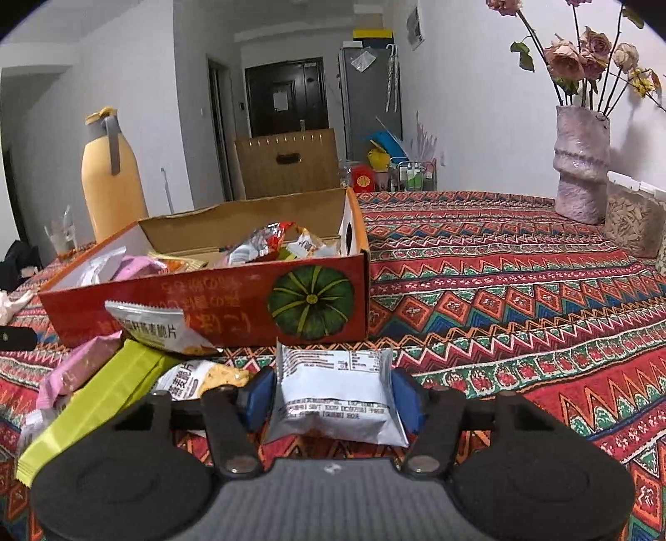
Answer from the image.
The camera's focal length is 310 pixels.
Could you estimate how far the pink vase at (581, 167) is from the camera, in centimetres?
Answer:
Around 40.4 cm
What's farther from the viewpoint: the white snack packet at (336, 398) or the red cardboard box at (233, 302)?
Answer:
The red cardboard box
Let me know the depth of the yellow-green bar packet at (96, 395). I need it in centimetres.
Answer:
Around 12.8 cm
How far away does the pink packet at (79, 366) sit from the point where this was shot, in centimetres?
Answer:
Around 16.0 cm
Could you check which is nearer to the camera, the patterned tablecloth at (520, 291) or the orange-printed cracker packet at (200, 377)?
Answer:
The orange-printed cracker packet
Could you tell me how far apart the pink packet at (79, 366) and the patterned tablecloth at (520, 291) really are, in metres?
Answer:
Around 0.381 m
